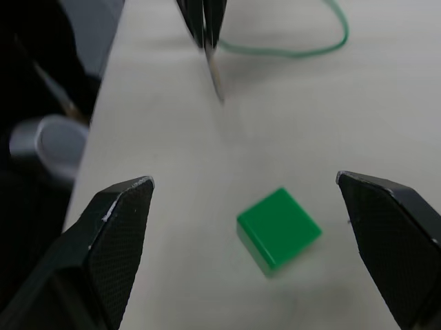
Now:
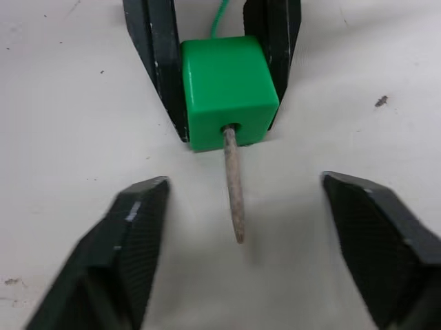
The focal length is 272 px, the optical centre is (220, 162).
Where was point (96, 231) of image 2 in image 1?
on the gripper
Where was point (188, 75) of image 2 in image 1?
moved
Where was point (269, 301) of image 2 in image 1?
out of view
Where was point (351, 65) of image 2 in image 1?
hidden
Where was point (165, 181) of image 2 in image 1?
on the gripper
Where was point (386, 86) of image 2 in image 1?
hidden
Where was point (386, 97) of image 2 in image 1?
hidden
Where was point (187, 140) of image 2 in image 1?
moved
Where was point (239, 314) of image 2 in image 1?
out of view
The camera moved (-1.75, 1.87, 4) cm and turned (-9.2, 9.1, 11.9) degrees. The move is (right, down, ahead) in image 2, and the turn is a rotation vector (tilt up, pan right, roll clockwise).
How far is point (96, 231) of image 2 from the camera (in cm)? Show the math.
In image 1: it moves with the camera, so can't triangulate
Estimated depth ≈ 6.6 cm
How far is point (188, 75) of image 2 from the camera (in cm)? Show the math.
In image 1: it moved, so can't triangulate
Estimated depth ≈ 8.6 cm
